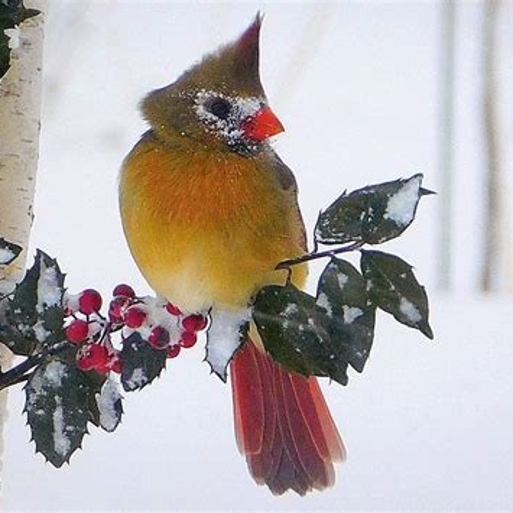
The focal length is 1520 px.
**Question:** What distance separates the berry cluster at (126, 321) from the bird at (227, 243)?
A. 83 millimetres B. 52 millimetres
**Answer:** B

**Question:** Need depth of the spot at pixel (376, 16) from the camera.
A. 1700 millimetres B. 460 millimetres C. 1099 millimetres D. 711 millimetres
**Answer:** D

**Question:** hey which is further back, the berry cluster at (126, 321) or the spot at pixel (448, 91)
A. the spot at pixel (448, 91) B. the berry cluster at (126, 321)
**Answer:** A

**Question:** At what distance from the camera does the bird at (227, 243) appear?
A. 615 millimetres B. 1226 millimetres
**Answer:** A

**Question:** Estimate the camera's range to the spot at pixel (45, 213).
A. 2413 millimetres B. 1058 millimetres C. 1598 millimetres D. 700 millimetres
**Answer:** D

**Question:** What depth does the camera see the spot at pixel (237, 162) at?
A. 910 millimetres B. 424 millimetres C. 621 millimetres
**Answer:** C

